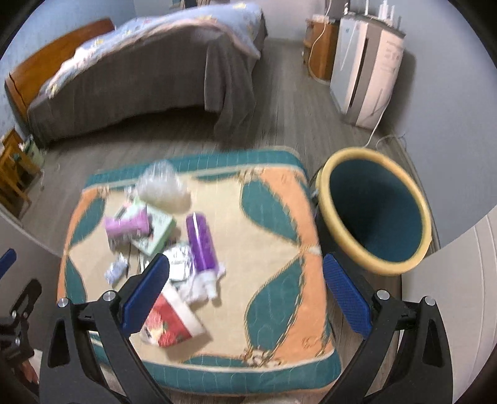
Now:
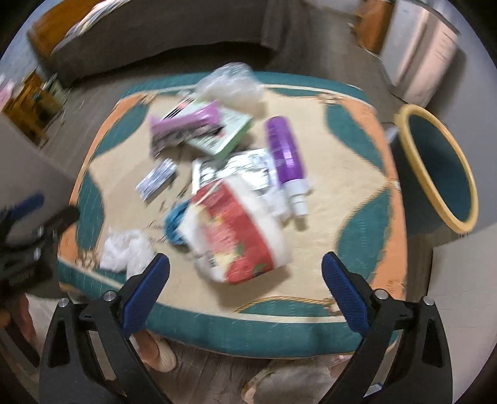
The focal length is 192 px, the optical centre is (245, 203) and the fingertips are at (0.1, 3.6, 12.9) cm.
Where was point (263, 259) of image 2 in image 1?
[181, 332]
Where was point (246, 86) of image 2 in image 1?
[170, 185]
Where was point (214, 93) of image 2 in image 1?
[148, 193]
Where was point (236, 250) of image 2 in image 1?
[162, 327]
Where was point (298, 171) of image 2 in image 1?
[208, 262]
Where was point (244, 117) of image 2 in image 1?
[168, 218]
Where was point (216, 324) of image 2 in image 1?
[168, 370]
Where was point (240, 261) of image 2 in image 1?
[165, 334]
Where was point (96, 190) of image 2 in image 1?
[77, 276]
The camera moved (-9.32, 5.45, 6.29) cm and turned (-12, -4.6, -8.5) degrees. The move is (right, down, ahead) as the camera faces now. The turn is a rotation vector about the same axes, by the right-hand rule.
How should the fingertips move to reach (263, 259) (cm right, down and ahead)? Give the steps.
Match in image 1: (181, 332)
Lens distortion: too large to triangulate
Estimated depth: about 15.1 cm
Right of the camera: about 1.5 cm
Down from the camera: about 4.6 cm
From the fingertips = (right, down, depth) - fingertips = (1.5, 4.6, 15.1) - (0.1, 3.6, 12.9) = (1.4, 1.0, 2.2) cm
Between the fingers? no
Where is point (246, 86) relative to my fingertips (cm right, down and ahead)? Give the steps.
Match in image 1: (170, 185)
Lens distortion: too large to triangulate
Estimated depth: about 22.9 cm
Right of the camera: about 0.1 cm
Down from the camera: about -16.1 cm
From the fingertips = (right, down, depth) - fingertips = (0.1, -16.1, 22.9) - (0.1, 3.6, 12.9) = (0.0, -19.7, 10.0) cm
Between the fingers? no
